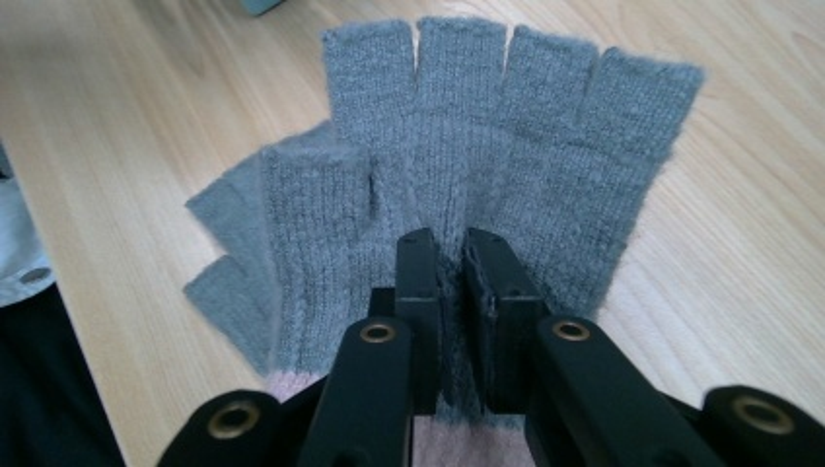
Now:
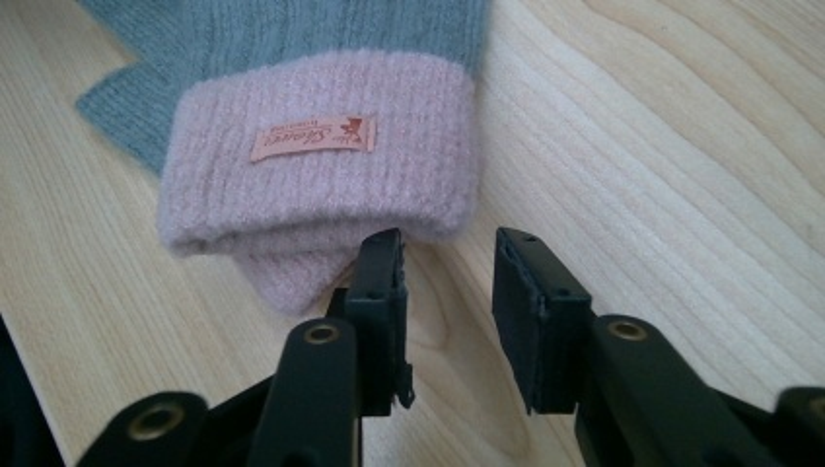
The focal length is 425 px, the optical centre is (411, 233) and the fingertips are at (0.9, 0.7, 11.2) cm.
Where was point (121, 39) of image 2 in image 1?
[215, 238]
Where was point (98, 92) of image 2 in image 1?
[199, 282]
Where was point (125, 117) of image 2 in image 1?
[218, 303]
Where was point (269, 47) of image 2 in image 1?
[324, 255]
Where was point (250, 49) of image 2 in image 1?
[308, 260]
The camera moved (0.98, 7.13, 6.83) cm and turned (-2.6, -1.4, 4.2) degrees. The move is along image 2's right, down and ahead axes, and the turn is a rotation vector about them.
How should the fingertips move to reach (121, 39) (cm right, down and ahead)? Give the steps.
In image 1: (215, 238)
Lens distortion: small
Corrected for the turn = (215, 238) rotated by (2.6, 1.4, -4.2) degrees = (228, 233)
Parallax in y = 233 - 39 = 194 px
Pixels from centre = 233 - 233 = 0 px
Depth = (focal length * move down - pixels from centre * move ahead) / parallax = (425 * 7.13 - 0 * 6.83) / 194 = (3030.25 - 0) / 194 = 3030.25 / 194 = 15.6 cm
Right of the camera ≈ -10.8 cm
Down from the camera ≈ -7.2 cm
Offset = (right, down, depth) - fingertips = (-10.8, -7.2, 15.6) - (0.9, 0.7, 11.2) = (-11.7, -7.9, 4.4) cm
Between the fingers? no
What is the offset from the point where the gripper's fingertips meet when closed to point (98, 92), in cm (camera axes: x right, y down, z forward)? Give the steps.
In image 1: (199, 282)
Lens distortion: small
Corrected for the turn = (199, 282) rotated by (2.6, 1.4, -4.2) degrees = (216, 277)
Parallax in y = 277 - 92 = 185 px
Pixels from centre = 277 - 233 = 44 px
Depth = (focal length * move down - pixels from centre * move ahead) / parallax = (425 * 7.13 - 44 * 6.83) / 185 = (3030.25 - 300.52) / 185 = 2729.73 / 185 = 14.8 cm
Right of the camera ≈ -11.1 cm
Down from the camera ≈ -5.0 cm
Offset = (right, down, depth) - fingertips = (-11.1, -5.0, 14.8) - (0.9, 0.7, 11.2) = (-12.0, -5.7, 3.6) cm
Between the fingers? no
